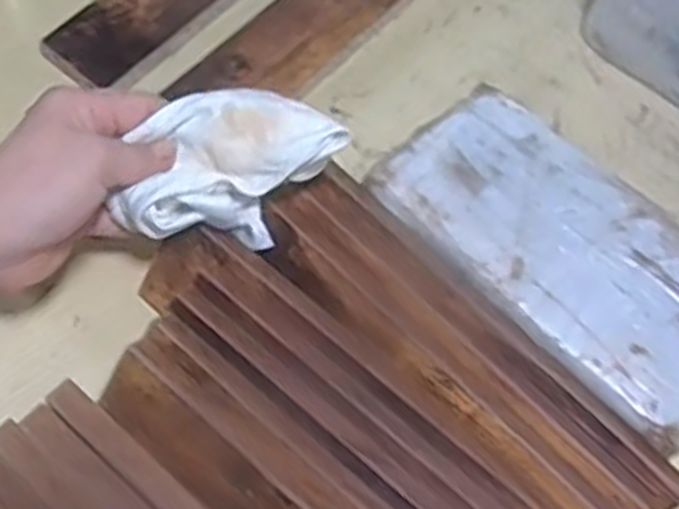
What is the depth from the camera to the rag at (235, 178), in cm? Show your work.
Edges: (124, 139), (350, 139)
True size parallel to the image plane ~ 11.3 cm
Size in pixels = 350 - 124 = 226 px
Focal length ~ 910 px
Depth = focal length * true size / size in pixels = 910 * 11.3 / 226 = 45.5 cm
